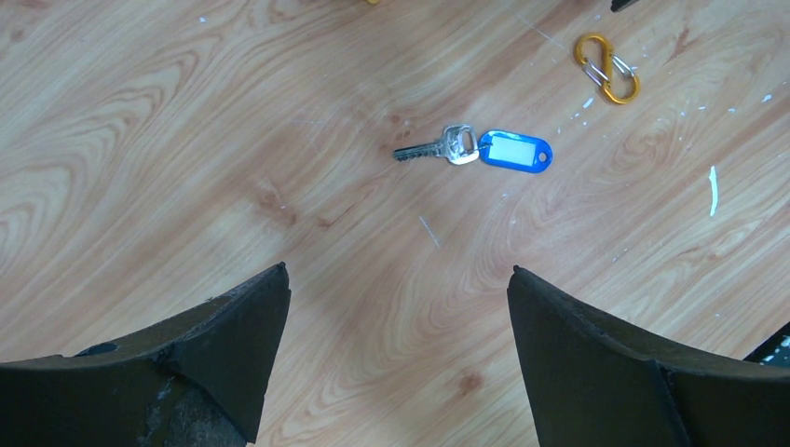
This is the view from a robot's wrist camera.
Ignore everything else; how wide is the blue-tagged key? 2.2 cm
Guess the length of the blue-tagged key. 4.9 cm
